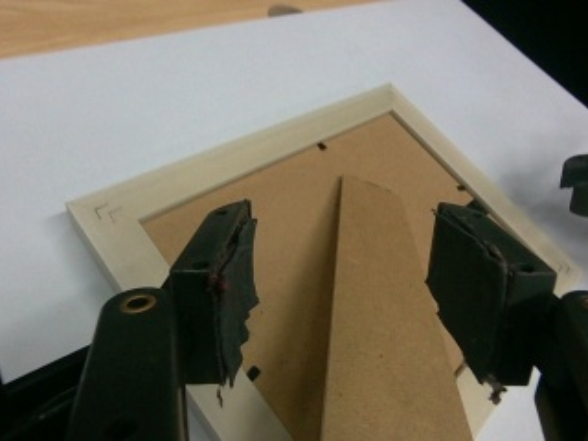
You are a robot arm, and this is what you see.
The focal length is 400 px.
Of the two, the surface at (x=526, y=81) and the surface at (x=524, y=309), the one nearest the camera is the surface at (x=524, y=309).
From the stand at (x=377, y=304) to the surface at (x=237, y=67) it is 21.6 cm.
The stand at (x=377, y=304) has a depth from the camera of 17.6 cm.
The distance between the camera and the surface at (x=535, y=85) comes out to 44.5 cm.
In this photo, of the surface at (x=87, y=326) and the surface at (x=486, y=90), the one closer to the camera is the surface at (x=87, y=326).
